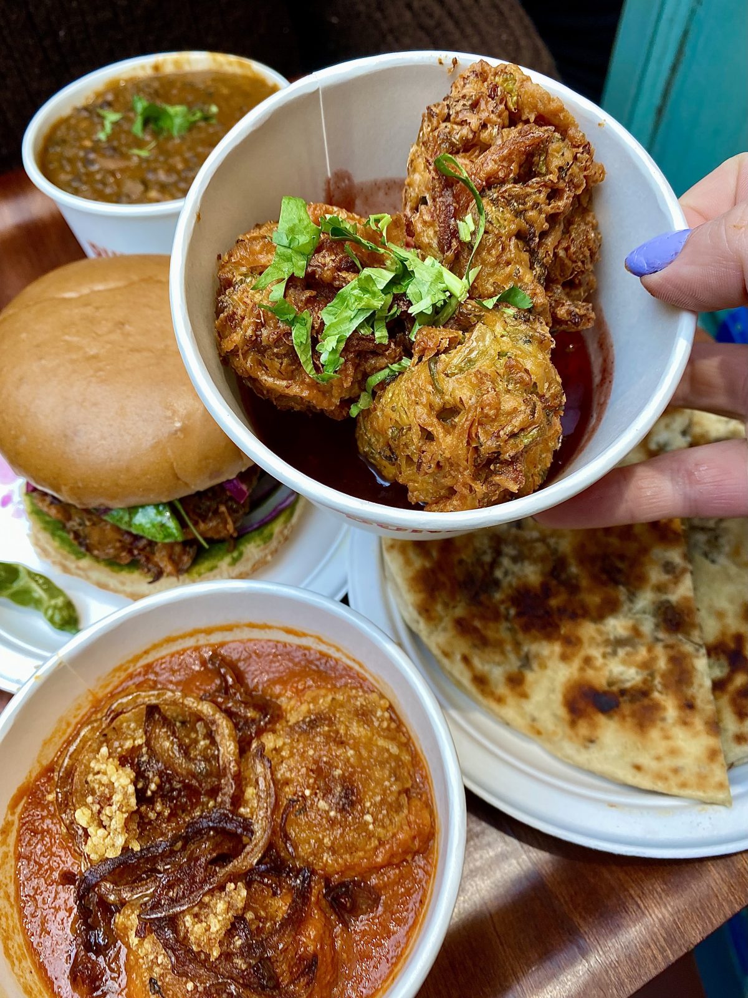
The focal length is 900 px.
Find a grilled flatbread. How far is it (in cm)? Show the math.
Pixel: (575, 646)
Endpoints: (386, 541), (721, 748)
Apparent size = sqrt((721 - 386)^2 + (748 - 541)^2) = 394 px
Actual size: about 11.9 cm
Depth = focal length * actual size / apparent size = 900 * 11.9 / 394 = 27.2 cm
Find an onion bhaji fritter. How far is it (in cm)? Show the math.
Pixel: (513, 191)
Endpoints: (461, 75), (568, 329)
Apparent size = sqrt((568 - 461)^2 + (329 - 75)^2) = 276 px
Actual size: about 6.1 cm
Depth = focal length * actual size / apparent size = 900 * 6.1 / 276 = 19.9 cm
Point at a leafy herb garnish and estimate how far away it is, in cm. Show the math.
Pixel: (370, 282)
Endpoints: (262, 305), (482, 237)
Apparent size = sqrt((482 - 262)^2 + (305 - 237)^2) = 230 px
Actual size: about 4.9 cm
Depth = focal length * actual size / apparent size = 900 * 4.9 / 230 = 19.2 cm
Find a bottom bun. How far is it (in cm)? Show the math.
Pixel: (136, 578)
Endpoints: (40, 556), (285, 540)
Apparent size = sqrt((285 - 40)^2 + (556 - 540)^2) = 246 px
Actual size: about 8.7 cm
Depth = focal length * actual size / apparent size = 900 * 8.7 / 246 = 31.8 cm
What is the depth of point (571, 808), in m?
0.256
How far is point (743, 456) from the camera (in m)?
0.255
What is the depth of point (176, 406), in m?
0.287
